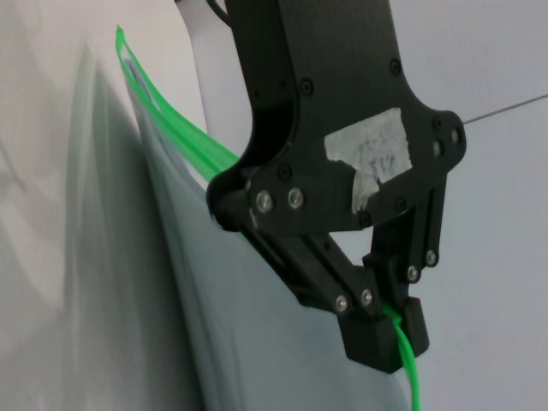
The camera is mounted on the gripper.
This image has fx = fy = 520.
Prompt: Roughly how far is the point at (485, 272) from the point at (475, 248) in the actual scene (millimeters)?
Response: 23mm

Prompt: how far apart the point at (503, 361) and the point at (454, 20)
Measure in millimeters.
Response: 344mm

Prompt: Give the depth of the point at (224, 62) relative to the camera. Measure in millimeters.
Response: 654mm

